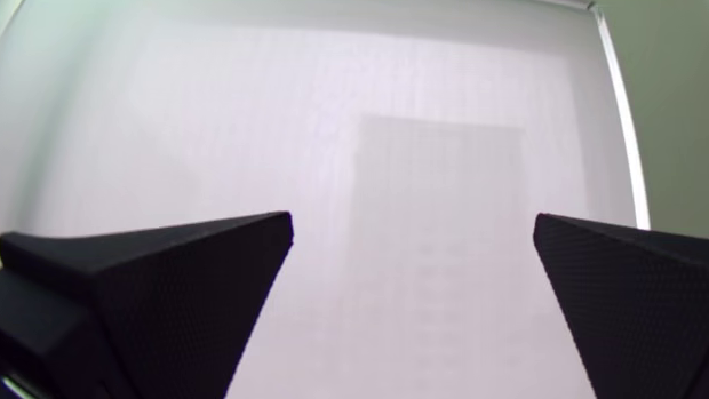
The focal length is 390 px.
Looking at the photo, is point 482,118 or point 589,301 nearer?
point 589,301

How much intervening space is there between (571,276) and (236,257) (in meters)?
0.077

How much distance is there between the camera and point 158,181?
71.2 cm

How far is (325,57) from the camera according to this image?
773 mm

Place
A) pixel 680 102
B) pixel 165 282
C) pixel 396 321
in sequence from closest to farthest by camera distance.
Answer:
pixel 165 282, pixel 396 321, pixel 680 102

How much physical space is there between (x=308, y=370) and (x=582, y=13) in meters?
1.014

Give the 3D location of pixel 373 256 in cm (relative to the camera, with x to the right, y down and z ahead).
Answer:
(3.0, 9.8, 66.6)

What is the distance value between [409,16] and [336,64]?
20.6 centimetres

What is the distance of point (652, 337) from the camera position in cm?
5.2

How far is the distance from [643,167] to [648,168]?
0.060ft

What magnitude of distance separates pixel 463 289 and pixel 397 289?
4.41 inches

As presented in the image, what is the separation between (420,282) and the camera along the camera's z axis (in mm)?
650

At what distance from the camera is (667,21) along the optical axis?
2.564 ft

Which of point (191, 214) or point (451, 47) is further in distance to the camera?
point (451, 47)

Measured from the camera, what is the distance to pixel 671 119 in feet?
2.326

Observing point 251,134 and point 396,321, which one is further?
point 251,134

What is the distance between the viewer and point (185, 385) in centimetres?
6.4

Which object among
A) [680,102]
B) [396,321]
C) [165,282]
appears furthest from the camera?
[680,102]

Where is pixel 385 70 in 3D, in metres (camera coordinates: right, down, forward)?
(0.061, -0.259, 0.760)

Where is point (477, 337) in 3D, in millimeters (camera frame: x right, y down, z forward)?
(197, 242, 617)

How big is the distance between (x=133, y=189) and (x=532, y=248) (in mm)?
773

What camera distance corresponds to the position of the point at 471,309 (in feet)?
2.072

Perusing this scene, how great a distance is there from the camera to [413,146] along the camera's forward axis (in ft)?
2.347
